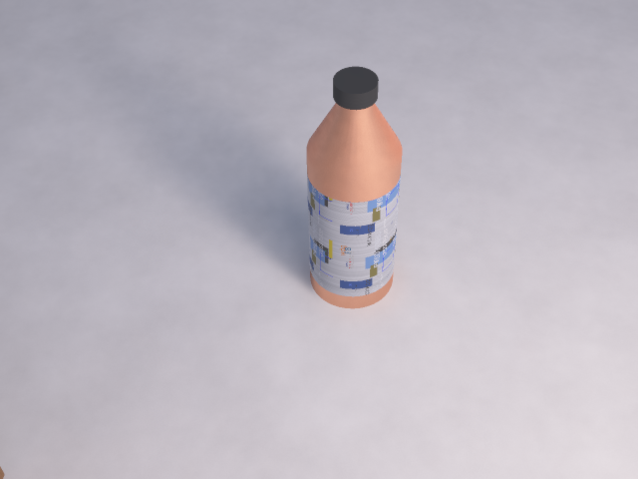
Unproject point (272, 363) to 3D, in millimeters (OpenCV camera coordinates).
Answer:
(-35, 93, 663)

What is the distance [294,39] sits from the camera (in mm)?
955

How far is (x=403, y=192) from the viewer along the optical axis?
789 millimetres

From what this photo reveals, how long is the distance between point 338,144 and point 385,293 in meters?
0.160

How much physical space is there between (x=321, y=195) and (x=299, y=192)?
0.171 metres

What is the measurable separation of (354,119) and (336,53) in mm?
370

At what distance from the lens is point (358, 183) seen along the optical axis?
1.966 feet

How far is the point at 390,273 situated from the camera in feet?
2.277

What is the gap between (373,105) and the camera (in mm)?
587

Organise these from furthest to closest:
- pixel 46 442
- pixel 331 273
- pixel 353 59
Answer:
pixel 353 59, pixel 331 273, pixel 46 442

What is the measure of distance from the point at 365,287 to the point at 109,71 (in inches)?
16.06

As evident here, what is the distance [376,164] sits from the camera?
1.961 feet

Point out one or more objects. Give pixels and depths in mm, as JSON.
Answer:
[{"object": "bottle", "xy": [353, 195], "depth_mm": 608}]

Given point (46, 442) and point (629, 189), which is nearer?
point (46, 442)

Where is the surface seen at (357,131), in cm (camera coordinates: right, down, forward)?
(2.6, -7.2, 58.7)

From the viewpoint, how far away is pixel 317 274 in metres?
0.690

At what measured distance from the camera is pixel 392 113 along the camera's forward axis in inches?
34.08

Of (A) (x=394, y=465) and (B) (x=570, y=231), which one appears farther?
(B) (x=570, y=231)
